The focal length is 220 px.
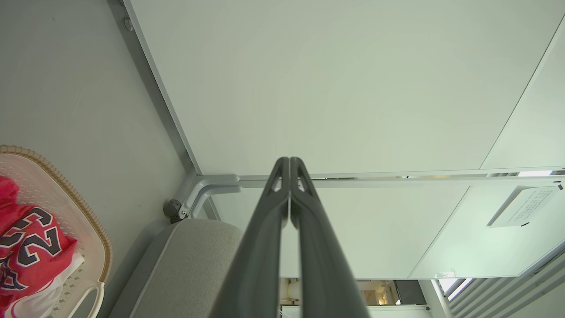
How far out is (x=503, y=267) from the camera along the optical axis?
4.248ft

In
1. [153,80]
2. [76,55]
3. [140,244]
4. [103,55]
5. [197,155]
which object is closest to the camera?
[76,55]

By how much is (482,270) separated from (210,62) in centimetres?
193.8

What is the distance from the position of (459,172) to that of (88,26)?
128.4 cm

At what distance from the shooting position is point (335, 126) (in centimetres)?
73.8

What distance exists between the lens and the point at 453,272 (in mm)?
1347

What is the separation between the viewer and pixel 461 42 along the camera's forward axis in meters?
0.547

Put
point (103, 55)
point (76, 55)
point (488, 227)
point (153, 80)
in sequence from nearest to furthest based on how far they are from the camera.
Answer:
point (76, 55) < point (103, 55) < point (153, 80) < point (488, 227)

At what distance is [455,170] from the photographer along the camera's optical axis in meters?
0.836

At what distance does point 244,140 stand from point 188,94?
242 millimetres

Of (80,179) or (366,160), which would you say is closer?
(80,179)

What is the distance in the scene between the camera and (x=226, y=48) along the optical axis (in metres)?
0.596

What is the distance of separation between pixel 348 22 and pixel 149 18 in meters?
0.519

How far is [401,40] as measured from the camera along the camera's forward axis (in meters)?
0.557

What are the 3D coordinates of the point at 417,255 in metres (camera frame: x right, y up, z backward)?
(0.779, -0.600, -1.237)

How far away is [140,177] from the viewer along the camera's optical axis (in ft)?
2.183

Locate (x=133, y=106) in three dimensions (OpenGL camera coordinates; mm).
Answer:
(-456, 142, -647)

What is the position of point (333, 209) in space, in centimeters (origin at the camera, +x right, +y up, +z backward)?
(23.9, -26.7, -102.1)

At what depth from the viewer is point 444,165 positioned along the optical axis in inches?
32.48

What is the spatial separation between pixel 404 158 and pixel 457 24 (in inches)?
17.73

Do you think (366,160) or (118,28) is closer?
(118,28)

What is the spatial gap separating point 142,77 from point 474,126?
1105 mm

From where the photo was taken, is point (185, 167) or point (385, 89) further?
point (185, 167)
